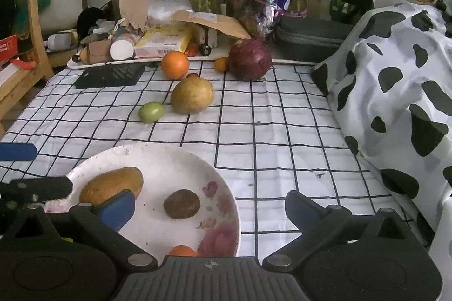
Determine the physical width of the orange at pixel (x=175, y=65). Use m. That'd be about 0.052 metres.
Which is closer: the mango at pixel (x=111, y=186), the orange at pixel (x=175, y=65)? the mango
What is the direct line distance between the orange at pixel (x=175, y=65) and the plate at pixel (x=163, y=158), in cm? 20.4 centimetres
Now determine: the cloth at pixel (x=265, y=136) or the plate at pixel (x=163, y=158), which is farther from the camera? The farther one is the cloth.
